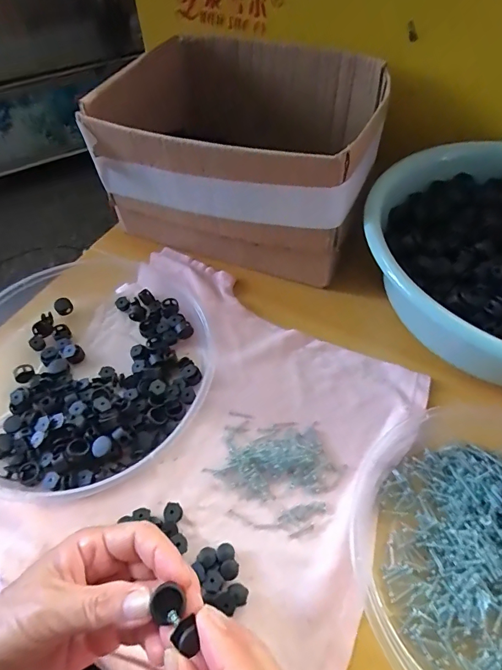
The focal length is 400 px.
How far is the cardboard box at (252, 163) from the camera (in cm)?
46.4
